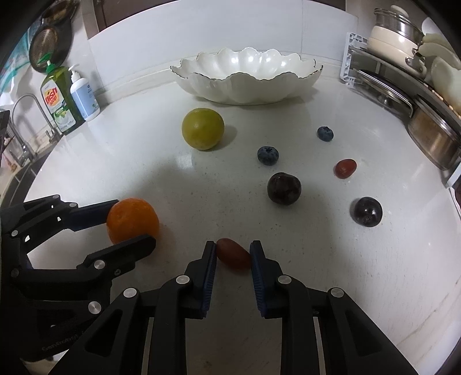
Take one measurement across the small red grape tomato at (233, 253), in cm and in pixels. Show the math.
Physical size ≈ 1.8 cm
Opposite edges: (224, 264), (241, 245)
Apparent size = √((241 − 224)² + (264 − 245)²) = 25 px
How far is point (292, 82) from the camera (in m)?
0.20
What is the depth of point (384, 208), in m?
0.14
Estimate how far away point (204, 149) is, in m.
0.20
